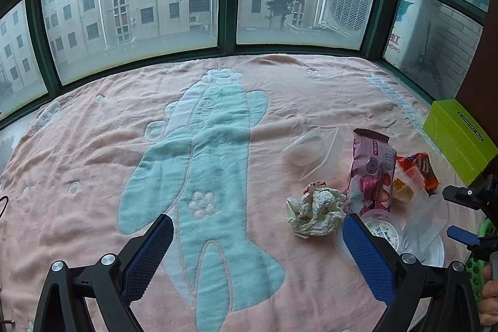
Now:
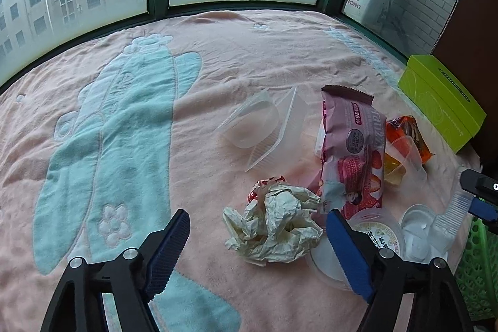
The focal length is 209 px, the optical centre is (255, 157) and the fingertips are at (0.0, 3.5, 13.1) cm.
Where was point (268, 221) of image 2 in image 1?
[314, 205]
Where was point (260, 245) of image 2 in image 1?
[306, 223]
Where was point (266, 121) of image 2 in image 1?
[316, 150]
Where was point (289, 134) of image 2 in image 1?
[330, 159]
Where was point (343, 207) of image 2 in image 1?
[361, 209]
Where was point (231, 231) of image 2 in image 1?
[290, 211]
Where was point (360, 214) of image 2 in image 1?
[372, 212]
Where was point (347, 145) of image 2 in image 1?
[367, 167]
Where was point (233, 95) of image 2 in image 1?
[293, 129]
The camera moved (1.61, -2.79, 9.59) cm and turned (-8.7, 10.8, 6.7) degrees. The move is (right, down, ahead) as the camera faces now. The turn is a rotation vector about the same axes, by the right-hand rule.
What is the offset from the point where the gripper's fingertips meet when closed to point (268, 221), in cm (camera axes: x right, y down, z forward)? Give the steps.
Match in image 1: (314, 205)
Lens distortion: small
Without the rotation = (314, 205) rotated by (8.7, -10.8, -6.7) degrees = (275, 167)
Shift in y = 167 - 221 = -54 px
Pixels from centre = 167 - 157 = 10 px
Depth = (focal length · move down - pixels from centre · move ahead) / shift = (209 · (-2.79) - 10 · 9.59) / (-54) = (-583.11 - 95.9) / (-54) = -679.01 / (-54) = 12.6 cm
Right of the camera = (x - centre x) · depth / focal length = (268 - 255) · 12.6 / 209 = 0.8 cm
Down from the camera = (y - centre y) · depth / focal length = (221 - 157) · 12.6 / 209 = 3.9 cm
From the fingertips = (right, down, depth) - fingertips = (0.8, 3.9, 12.6) - (0.0, 3.5, 13.1) = (0.8, 0.4, -0.5) cm
Between the fingers? yes
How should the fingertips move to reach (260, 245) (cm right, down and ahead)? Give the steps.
Match in image 1: (306, 223)
Lens distortion: small
Without the rotation = (306, 223) rotated by (8.7, -10.8, -6.7) degrees = (270, 184)
Shift in y = 184 - 245 = -61 px
Pixels from centre = 184 - 157 = 27 px
Depth = (focal length · move down - pixels from centre · move ahead) / shift = (209 · (-2.79) - 27 · 9.59) / (-61) = (-583.11 - 258.93) / (-61) = -842.04 / (-61) = 13.8 cm
Right of the camera ≈ 0.3 cm
Down from the camera ≈ 6.2 cm
From the fingertips = (right, down, depth) - fingertips = (0.3, 6.2, 13.8) - (0.0, 3.5, 13.1) = (0.3, 2.7, 0.7) cm
Between the fingers? no
